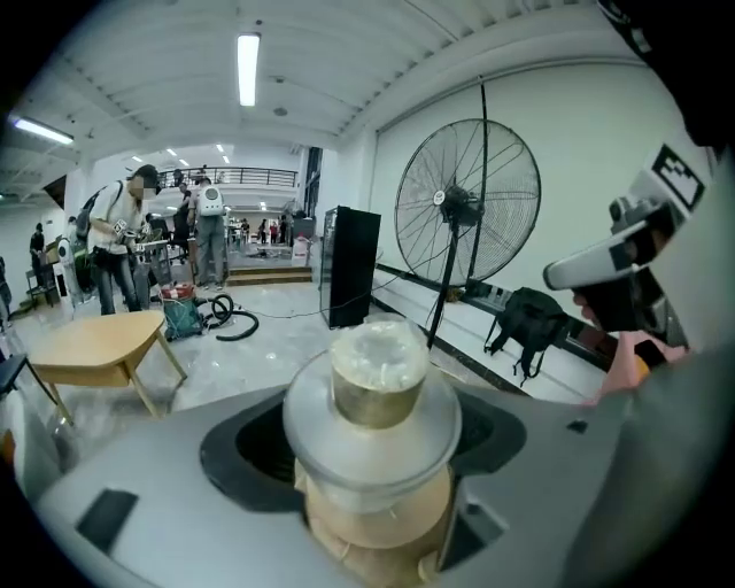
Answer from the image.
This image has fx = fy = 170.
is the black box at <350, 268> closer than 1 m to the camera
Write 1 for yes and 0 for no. 0
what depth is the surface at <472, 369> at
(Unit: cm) 125.2 cm
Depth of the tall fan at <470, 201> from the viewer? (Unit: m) 0.694 m
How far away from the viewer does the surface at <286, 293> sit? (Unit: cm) 243.4 cm
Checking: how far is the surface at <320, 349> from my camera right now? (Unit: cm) 134.4 cm
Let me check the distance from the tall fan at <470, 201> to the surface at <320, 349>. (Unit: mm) 1403 mm
